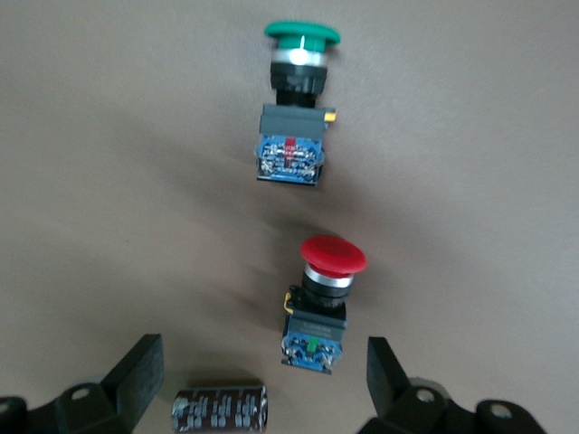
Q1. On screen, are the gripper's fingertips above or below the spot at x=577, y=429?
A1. above

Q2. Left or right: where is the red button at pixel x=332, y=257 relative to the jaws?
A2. right

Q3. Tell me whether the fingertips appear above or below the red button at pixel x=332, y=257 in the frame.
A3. below

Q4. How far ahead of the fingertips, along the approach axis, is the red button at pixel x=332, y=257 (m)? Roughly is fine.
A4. 0.03 metres

